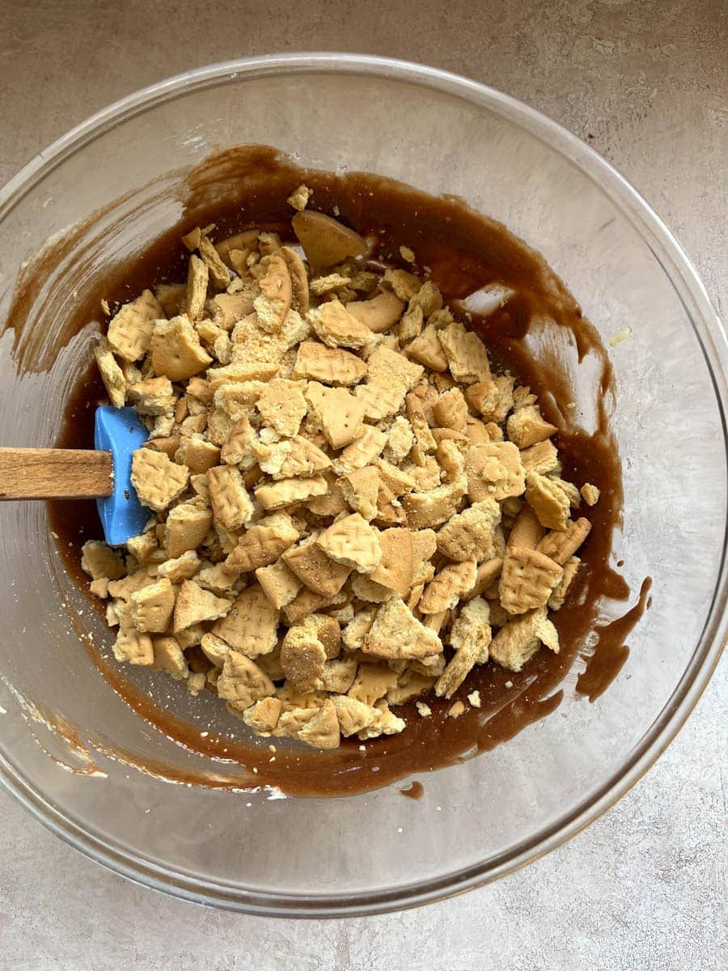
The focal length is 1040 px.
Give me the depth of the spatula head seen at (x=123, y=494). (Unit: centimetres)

Approximately 39.8 cm.

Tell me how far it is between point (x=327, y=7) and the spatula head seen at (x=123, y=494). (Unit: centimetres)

22.1 cm or so.

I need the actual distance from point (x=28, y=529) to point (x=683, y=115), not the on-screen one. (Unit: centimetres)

32.4 cm

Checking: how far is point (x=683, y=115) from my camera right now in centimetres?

About 44.5 cm from the camera.

